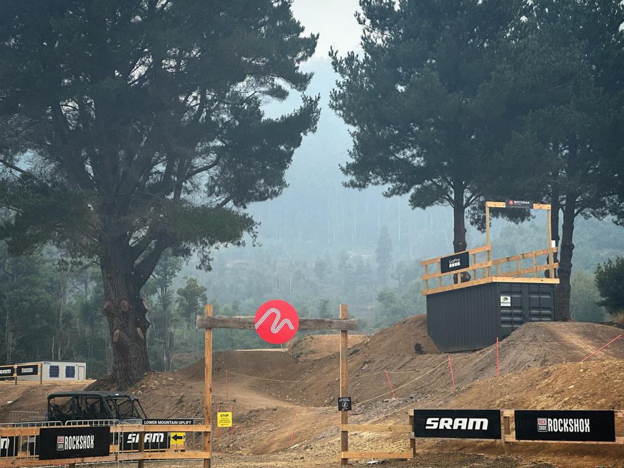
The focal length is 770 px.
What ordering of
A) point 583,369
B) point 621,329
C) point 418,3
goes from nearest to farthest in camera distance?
point 583,369
point 621,329
point 418,3

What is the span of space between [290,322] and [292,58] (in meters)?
31.1

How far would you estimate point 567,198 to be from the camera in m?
45.0

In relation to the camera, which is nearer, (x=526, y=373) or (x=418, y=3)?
(x=526, y=373)

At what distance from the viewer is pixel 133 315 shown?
44.2m

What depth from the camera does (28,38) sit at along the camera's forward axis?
139ft

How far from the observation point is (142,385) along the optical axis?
1657 inches

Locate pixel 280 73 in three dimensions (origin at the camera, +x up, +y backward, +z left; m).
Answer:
(9.76, -47.09, 1.95)

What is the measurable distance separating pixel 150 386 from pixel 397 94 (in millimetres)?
21758

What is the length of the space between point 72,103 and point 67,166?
3792mm

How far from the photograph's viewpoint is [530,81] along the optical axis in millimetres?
42906

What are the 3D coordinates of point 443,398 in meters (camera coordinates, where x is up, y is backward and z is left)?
(-5.51, -25.98, -4.43)

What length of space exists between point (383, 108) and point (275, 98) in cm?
868

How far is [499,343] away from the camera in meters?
29.8

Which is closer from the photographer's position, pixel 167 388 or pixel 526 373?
pixel 526 373

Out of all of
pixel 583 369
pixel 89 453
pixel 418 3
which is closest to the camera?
pixel 89 453

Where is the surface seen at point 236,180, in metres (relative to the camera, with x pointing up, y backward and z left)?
(3.31, -48.06, 4.67)

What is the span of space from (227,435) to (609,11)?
32.2m

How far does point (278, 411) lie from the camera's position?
3266 centimetres

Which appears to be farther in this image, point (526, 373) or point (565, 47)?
point (565, 47)

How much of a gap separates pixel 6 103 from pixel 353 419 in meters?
26.4

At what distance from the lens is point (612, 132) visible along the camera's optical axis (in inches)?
1645

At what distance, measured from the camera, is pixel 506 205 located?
33094mm
